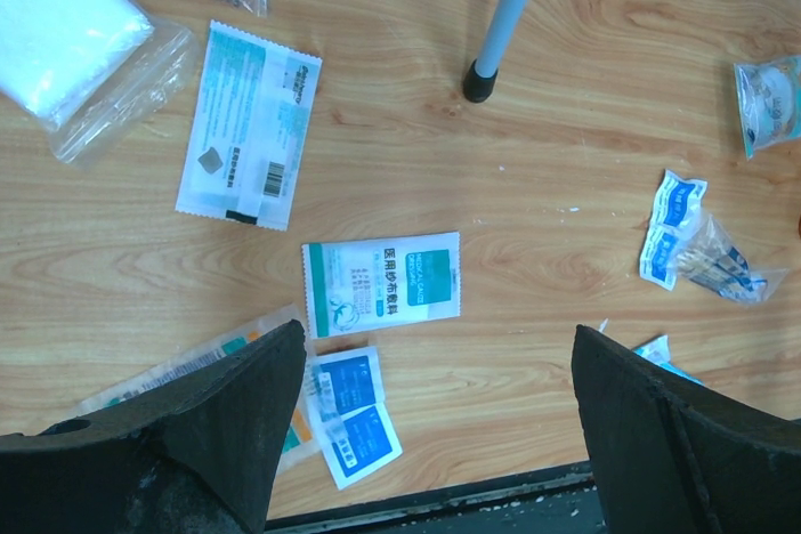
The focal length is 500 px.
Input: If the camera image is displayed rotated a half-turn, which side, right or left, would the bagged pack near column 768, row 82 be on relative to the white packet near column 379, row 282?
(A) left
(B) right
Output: (A) left
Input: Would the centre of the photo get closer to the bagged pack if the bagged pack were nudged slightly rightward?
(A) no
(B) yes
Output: (A) no
